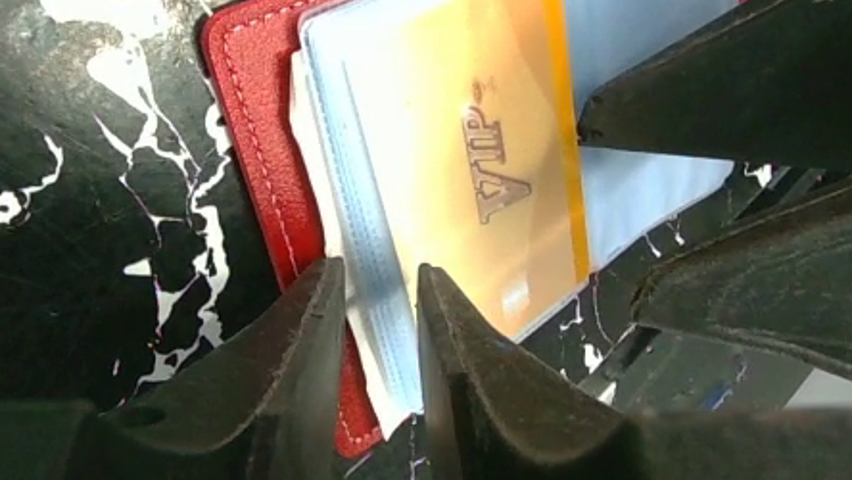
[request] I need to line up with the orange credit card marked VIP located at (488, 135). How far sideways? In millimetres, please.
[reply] 23 right
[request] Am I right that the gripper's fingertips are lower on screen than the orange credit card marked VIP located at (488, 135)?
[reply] yes
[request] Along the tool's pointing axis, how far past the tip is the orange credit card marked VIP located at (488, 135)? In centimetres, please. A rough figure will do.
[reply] 3
